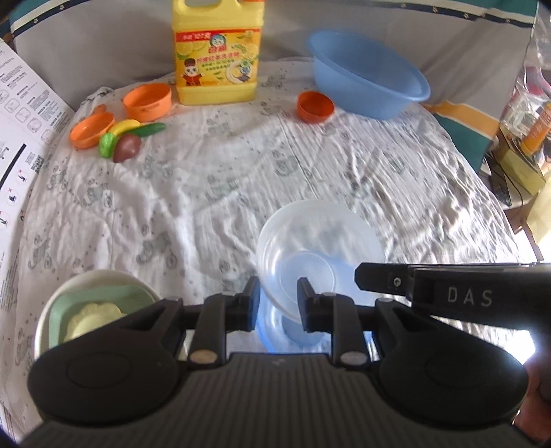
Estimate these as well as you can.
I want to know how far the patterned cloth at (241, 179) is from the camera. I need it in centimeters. about 33.1 cm
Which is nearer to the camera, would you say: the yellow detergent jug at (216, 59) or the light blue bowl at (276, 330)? the light blue bowl
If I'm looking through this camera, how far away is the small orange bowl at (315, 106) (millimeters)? about 422 mm
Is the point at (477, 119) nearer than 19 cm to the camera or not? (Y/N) N
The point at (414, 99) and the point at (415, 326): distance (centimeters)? about 43.8 cm
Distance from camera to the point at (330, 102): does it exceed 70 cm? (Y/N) N
